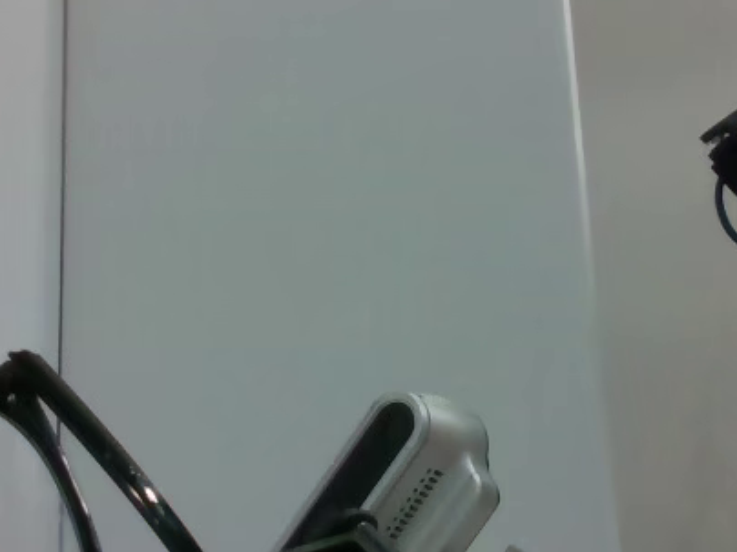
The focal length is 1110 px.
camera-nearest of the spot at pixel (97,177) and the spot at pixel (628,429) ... spot at pixel (97,177)
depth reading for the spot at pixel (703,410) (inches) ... 69.1
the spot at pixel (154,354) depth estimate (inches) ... 30.0
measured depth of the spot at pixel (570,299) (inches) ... 28.1
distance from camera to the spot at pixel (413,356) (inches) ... 28.4
